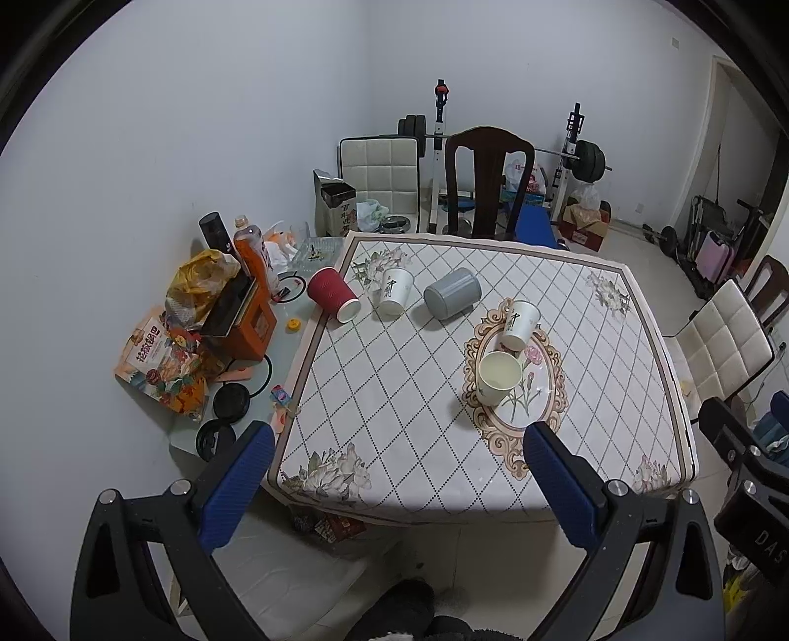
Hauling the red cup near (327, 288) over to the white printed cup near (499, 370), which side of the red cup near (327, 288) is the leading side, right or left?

right

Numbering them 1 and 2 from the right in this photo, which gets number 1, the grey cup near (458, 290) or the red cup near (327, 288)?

the grey cup

